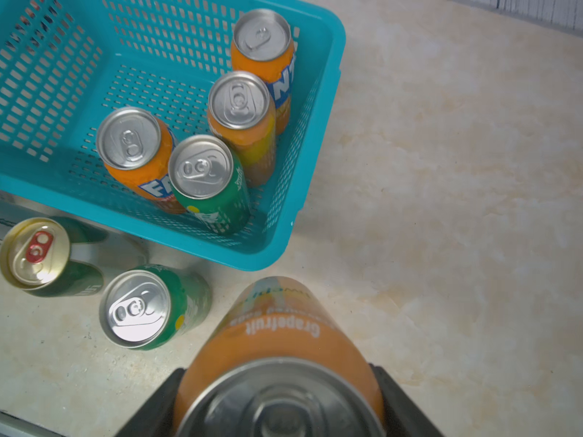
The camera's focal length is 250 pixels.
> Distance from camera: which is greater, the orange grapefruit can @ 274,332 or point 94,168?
point 94,168
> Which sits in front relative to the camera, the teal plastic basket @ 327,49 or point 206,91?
the teal plastic basket @ 327,49
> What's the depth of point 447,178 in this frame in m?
about 0.343 meters
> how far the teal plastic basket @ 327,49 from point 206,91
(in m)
about 0.179 meters
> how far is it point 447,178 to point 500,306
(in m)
about 0.160 meters
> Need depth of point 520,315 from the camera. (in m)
about 0.307 meters
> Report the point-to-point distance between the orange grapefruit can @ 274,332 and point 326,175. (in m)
about 0.281 meters
